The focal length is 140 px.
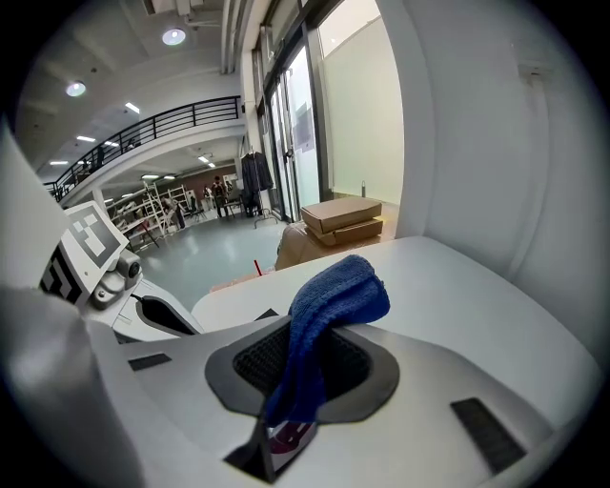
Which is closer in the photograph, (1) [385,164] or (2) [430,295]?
(2) [430,295]

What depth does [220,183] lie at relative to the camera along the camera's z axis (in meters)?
3.361

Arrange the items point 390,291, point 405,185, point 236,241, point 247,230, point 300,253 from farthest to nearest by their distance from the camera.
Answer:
point 247,230 > point 236,241 > point 300,253 > point 405,185 > point 390,291

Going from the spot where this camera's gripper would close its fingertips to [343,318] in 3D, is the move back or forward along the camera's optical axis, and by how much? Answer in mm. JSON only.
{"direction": "back", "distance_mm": 21}

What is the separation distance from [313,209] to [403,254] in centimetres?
34.0

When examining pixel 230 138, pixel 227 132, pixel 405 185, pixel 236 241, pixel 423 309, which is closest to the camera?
pixel 423 309

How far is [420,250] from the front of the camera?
0.967ft

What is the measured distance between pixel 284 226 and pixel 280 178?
2.832 feet

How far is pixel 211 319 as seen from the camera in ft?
0.607

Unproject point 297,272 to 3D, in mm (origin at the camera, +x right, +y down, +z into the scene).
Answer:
(-15, 57, 279)

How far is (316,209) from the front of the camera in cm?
51.9

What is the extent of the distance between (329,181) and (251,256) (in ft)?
4.299

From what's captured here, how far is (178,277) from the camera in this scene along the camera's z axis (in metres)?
1.519

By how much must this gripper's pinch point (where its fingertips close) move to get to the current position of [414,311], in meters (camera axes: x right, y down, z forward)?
(0.161, 0.043, 0.058)

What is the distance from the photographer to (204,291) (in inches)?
51.14

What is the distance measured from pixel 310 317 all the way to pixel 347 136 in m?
1.192

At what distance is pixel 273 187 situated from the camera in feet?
8.708

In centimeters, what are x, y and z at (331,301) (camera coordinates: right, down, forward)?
(1.7, 3.8, 9.0)

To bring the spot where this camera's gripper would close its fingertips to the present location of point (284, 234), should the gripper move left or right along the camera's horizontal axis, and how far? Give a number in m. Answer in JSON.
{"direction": "left", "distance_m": 0.090}

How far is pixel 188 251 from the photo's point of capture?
7.098 ft

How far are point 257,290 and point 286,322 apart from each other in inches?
6.78

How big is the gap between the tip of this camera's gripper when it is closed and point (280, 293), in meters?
0.133

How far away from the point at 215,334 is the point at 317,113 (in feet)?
4.820

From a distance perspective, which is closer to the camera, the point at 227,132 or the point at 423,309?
the point at 423,309

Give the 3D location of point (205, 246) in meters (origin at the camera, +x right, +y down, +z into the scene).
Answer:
(-1.770, 0.053, 2.250)

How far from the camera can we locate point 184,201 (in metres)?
3.583

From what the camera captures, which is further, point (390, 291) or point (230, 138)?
point (230, 138)
